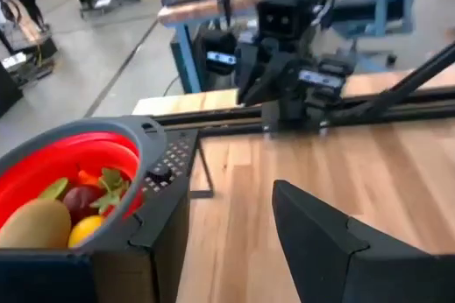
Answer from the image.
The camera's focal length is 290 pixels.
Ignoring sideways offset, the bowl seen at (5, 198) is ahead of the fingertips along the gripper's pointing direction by 17.6 centimetres.
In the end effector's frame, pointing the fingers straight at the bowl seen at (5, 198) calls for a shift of 23.5 centimetres left and 10.4 centimetres down.
